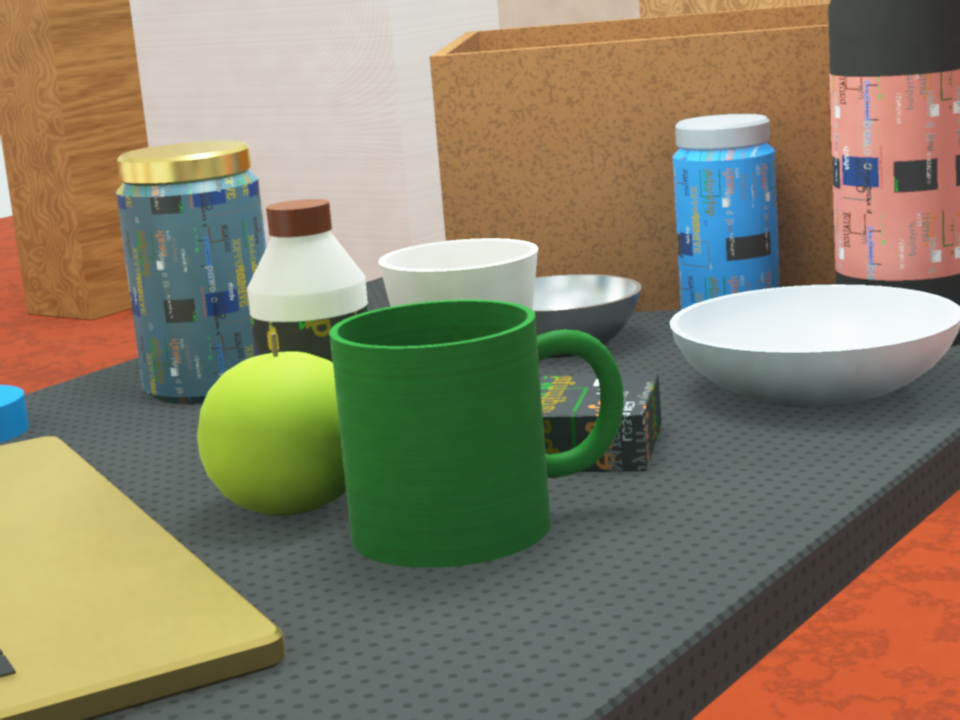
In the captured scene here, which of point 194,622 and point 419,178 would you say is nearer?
point 194,622

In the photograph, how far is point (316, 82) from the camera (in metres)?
2.445

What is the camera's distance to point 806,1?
251.3 centimetres

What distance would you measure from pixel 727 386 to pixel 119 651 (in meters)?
0.363

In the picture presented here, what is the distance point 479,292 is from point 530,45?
19.29 inches

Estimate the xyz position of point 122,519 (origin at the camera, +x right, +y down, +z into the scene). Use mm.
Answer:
(-152, 68, 705)

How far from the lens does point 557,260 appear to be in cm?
105.6

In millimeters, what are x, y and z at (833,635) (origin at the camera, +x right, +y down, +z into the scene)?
(433, 338, 2037)

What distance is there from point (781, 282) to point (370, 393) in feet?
1.541

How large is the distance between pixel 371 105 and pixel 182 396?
5.003ft

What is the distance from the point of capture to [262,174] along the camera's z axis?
2.554 meters

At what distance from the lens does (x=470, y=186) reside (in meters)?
1.049

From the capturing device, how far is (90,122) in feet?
13.755

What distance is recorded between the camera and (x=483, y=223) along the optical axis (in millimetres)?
1054

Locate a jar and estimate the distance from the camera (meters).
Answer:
[725, 207], 0.975 meters

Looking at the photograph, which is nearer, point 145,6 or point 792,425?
point 792,425

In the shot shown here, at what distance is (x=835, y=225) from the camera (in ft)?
3.059

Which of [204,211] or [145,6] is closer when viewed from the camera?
[204,211]
